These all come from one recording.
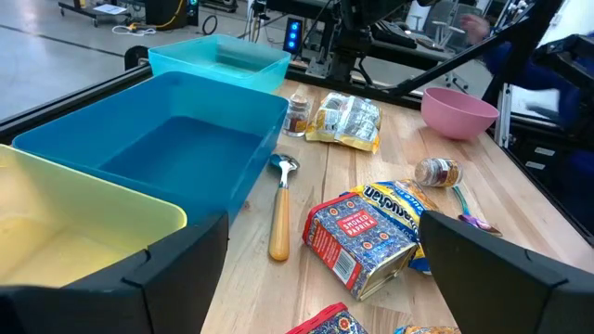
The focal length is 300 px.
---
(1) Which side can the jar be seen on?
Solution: right
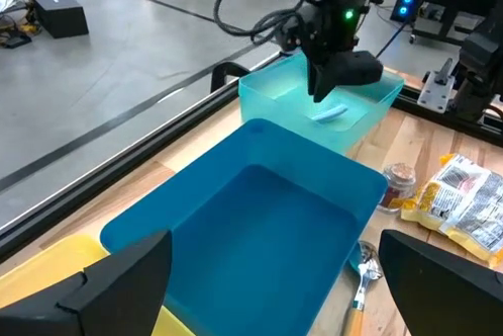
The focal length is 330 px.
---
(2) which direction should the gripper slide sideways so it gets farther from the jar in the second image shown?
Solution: left
